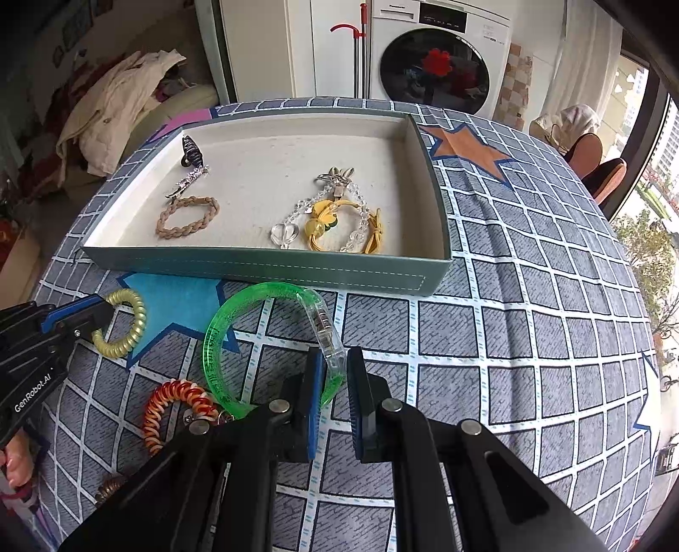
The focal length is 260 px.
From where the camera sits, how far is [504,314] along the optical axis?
147mm

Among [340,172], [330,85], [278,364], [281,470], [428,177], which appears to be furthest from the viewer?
[330,85]

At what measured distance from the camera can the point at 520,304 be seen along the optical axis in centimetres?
14.7

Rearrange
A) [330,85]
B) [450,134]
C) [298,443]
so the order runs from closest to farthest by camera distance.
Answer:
[298,443] → [450,134] → [330,85]

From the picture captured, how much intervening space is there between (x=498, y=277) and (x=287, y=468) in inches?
7.14

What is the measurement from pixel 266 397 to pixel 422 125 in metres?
0.361

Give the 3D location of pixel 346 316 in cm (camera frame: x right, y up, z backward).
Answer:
(0.8, -1.5, -15.0)

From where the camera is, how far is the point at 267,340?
5.67 inches

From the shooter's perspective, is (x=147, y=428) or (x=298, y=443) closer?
(x=298, y=443)

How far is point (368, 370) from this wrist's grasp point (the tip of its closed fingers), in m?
0.020

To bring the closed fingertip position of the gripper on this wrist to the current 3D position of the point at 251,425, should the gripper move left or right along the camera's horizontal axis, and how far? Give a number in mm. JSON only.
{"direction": "left", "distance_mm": 24}

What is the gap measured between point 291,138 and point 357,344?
245mm

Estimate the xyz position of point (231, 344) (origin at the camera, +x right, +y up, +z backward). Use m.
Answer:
(-0.059, -0.032, -0.143)

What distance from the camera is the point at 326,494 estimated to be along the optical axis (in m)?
0.099

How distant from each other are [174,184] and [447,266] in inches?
10.81

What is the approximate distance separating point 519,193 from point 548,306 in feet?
0.470

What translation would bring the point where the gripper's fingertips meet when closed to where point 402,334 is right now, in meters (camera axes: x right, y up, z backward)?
(0.039, 0.012, -0.013)

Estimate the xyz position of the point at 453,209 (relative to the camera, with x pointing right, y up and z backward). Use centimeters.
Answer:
(10.2, 6.7, -19.6)

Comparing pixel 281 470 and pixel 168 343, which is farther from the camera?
pixel 168 343

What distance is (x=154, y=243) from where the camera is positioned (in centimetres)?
18.6

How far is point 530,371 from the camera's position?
0.122 meters

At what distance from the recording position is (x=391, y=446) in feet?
0.204

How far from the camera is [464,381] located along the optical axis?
0.126 meters

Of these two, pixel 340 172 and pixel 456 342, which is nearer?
pixel 456 342

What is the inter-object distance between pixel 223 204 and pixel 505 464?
0.242 m

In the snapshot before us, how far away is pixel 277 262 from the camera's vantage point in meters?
0.139

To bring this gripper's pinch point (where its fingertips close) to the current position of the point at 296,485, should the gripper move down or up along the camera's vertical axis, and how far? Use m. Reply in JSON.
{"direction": "down", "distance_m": 0.060}
